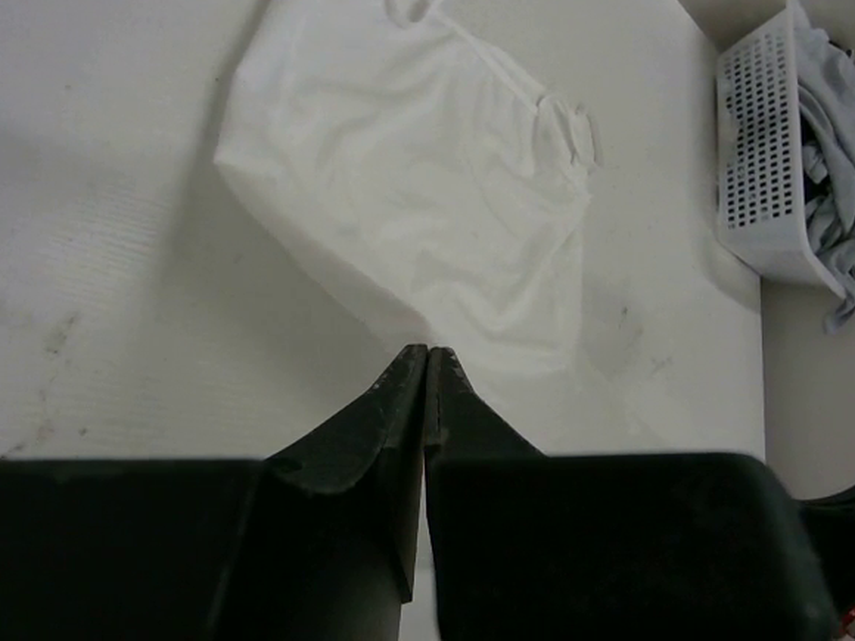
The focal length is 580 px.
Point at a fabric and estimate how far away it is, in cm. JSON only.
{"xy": [412, 165], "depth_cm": 37.1}
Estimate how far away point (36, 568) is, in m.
0.03
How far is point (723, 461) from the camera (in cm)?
3.4
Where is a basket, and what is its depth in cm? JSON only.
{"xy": [761, 227], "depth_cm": 66.1}
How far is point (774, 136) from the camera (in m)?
0.67
